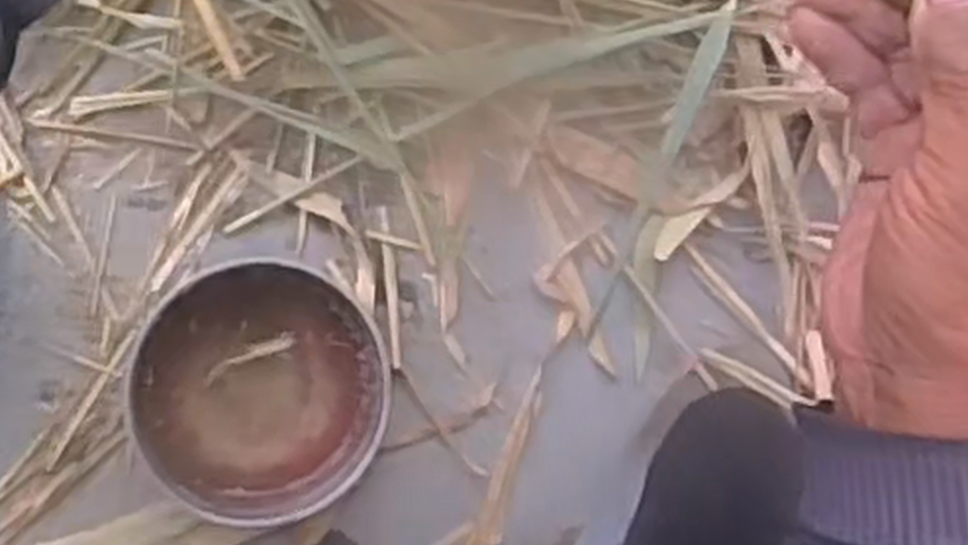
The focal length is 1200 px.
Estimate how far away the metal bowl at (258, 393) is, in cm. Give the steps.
Opposite edges: (258, 258), (258, 530)
Real size: about 17.4 cm
Apparent size = 530 - 258 = 272 px
Depth = focal length * real size / apparent size = 1200 * 17.4 / 272 = 76.8 cm
